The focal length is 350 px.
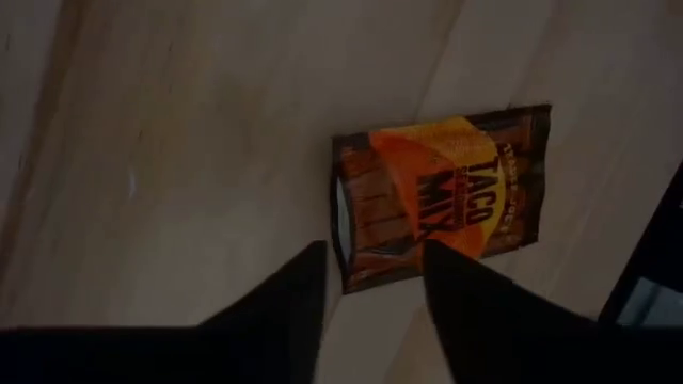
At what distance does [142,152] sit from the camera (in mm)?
131

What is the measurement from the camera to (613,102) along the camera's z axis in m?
0.196

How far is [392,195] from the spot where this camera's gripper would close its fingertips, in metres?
0.033

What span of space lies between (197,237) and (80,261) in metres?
0.044

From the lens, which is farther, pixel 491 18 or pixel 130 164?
pixel 491 18

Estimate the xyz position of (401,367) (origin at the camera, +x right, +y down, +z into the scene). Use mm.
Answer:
(34, 102, 204)

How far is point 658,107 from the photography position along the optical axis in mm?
209

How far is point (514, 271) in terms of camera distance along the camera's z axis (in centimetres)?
21.0

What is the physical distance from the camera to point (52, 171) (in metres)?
0.124

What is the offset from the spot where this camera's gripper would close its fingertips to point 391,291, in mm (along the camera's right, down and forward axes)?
(15, 33, 76)

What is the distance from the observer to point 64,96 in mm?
119

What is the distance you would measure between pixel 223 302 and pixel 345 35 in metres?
0.129

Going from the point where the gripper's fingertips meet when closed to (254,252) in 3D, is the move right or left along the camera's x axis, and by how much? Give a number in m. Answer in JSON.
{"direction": "left", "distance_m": 0.050}

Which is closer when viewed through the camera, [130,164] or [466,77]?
[130,164]

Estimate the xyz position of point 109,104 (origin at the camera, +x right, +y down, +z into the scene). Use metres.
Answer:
(-0.085, -0.033, 0.123)

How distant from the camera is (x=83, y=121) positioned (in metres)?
0.122

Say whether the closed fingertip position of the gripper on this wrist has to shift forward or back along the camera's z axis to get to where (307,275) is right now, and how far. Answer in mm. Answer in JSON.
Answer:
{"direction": "back", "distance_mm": 33}

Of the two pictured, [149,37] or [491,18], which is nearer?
[149,37]

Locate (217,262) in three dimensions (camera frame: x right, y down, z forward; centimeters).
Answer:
(-5.6, 3.0, 15.2)

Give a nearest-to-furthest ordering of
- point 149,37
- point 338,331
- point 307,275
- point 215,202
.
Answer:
point 307,275, point 149,37, point 215,202, point 338,331

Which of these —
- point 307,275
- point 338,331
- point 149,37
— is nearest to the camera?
point 307,275

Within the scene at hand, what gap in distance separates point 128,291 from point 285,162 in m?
0.085

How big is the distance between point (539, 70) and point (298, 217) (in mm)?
142

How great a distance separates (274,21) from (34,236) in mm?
121

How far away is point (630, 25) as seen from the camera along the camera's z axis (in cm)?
18.5

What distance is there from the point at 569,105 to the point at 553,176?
40mm

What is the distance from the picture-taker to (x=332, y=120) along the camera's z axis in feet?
0.491
